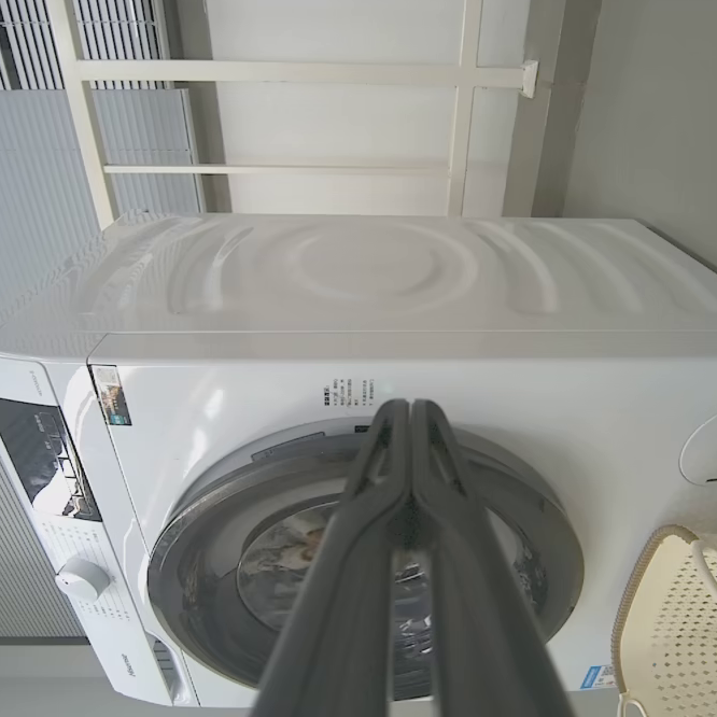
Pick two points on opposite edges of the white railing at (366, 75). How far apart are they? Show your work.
Actual size ≈ 86.3 cm
Opposite edges: (64, 84), (536, 70)
Apparent size = √((536 - 64)² + (84 - 70)²) = 472 px
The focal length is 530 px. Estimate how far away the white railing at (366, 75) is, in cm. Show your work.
Depth = focal length · actual size / apparent size = 530 · 86.3 / 472 = 96.9 cm
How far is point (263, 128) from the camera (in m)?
1.081
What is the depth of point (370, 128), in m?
1.087
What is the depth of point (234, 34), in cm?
103.1
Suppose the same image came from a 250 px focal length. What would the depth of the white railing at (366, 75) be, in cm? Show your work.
Depth = focal length · actual size / apparent size = 250 · 86.3 / 472 = 45.7 cm
